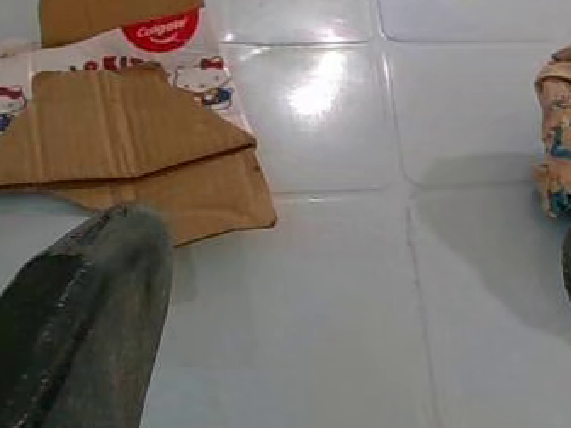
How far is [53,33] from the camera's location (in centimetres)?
30.4

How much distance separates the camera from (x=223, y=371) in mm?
200

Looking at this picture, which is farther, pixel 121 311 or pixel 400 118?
pixel 400 118

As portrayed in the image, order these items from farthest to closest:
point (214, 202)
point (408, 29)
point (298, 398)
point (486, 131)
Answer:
point (408, 29)
point (486, 131)
point (214, 202)
point (298, 398)

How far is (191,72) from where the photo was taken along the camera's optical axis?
0.945 ft

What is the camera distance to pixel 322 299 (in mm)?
221

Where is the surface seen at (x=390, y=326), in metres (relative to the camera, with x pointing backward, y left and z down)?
(-0.214, -0.032, 0.035)

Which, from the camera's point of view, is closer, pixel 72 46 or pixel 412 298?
pixel 412 298

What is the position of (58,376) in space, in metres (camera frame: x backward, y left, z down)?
(-0.064, 0.021, 0.015)

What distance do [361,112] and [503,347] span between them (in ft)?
0.417

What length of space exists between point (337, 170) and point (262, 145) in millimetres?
34

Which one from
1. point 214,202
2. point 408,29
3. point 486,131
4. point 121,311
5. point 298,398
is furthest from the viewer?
point 408,29

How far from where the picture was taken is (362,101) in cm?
30.5

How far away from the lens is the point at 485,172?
27.3 centimetres

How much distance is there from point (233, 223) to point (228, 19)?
0.162m

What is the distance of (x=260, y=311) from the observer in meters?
0.216

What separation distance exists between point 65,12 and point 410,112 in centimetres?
16.0

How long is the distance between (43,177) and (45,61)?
0.069 metres

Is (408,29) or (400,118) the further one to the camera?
(408,29)

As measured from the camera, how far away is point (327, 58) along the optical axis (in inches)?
12.99

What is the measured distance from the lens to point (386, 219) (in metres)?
0.249

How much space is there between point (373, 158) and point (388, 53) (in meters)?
0.086

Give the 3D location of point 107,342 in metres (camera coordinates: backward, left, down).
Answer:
(-0.075, 0.019, 0.014)
